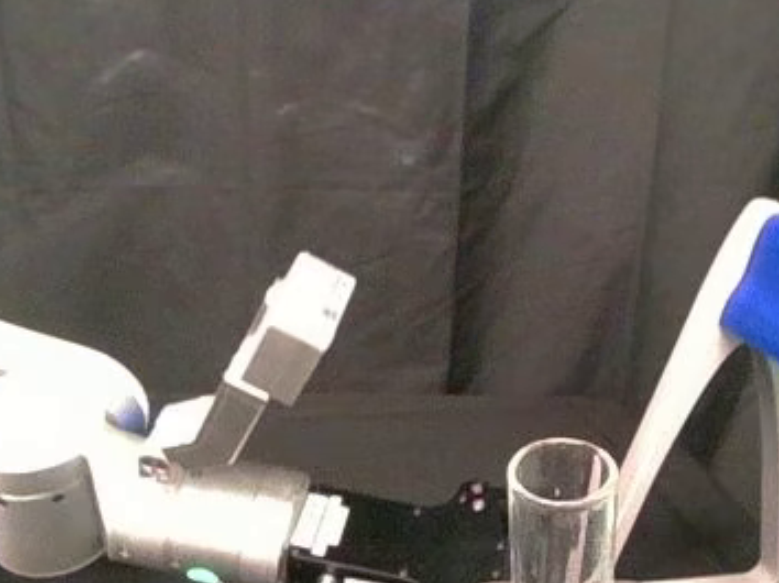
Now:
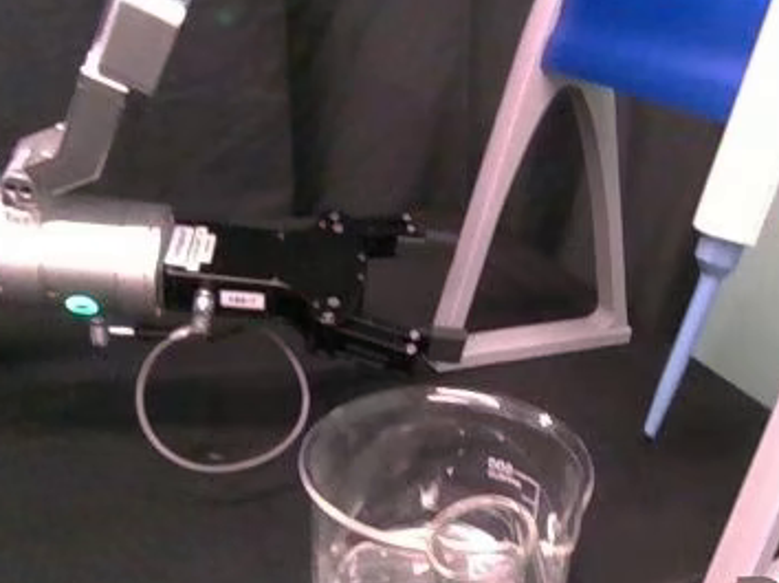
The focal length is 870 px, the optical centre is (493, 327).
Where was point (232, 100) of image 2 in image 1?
[398, 277]
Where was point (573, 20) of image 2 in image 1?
[760, 283]
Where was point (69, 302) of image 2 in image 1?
[191, 572]
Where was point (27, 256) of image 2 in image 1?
[154, 531]
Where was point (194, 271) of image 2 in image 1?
[320, 556]
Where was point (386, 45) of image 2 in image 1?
[558, 230]
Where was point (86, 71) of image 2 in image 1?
[230, 377]
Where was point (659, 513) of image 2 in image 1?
out of view
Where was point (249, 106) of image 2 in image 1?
[415, 284]
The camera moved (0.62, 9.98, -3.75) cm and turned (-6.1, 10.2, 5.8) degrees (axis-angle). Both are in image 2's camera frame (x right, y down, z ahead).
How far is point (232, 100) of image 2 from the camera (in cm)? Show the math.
Same point in image 1: (398, 277)
Lens distortion: small
Corrected for the turn = (398, 277) rotated by (6.1, -10.2, -5.8) degrees = (225, 198)
Disparity in y = 198 - 100 = 98 px
Pixels from centre = 198 - 327 = -129 px
Depth = (focal length * move down - pixels from centre * move ahead) / disparity = (870 * 9.98 - (-129) * (-3.75)) / 98 = (8682.6 - 483.75) / 98 = 8198.85 / 98 = 83.7 cm
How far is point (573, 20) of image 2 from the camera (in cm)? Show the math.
Same point in image 1: (760, 283)
Lens distortion: small
Corrected for the turn = (760, 283) rotated by (6.1, -10.2, -5.8) degrees = (590, 174)
Disparity in y = 174 - 20 = 154 px
Pixels from centre = 174 - 327 = -153 px
Depth = (focal length * move down - pixels from centre * move ahead) / disparity = (870 * 9.98 - (-153) * (-3.75)) / 154 = (8682.6 - 573.75) / 154 = 8108.85 / 154 = 52.7 cm
